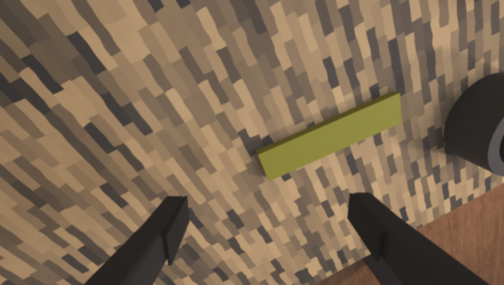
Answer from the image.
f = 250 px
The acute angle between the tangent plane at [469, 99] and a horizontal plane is 90 deg.
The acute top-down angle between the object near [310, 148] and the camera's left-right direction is 21 deg.
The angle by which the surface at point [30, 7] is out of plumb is 90 deg.
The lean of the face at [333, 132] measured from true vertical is 90 deg.
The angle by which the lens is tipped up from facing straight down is 26 deg.
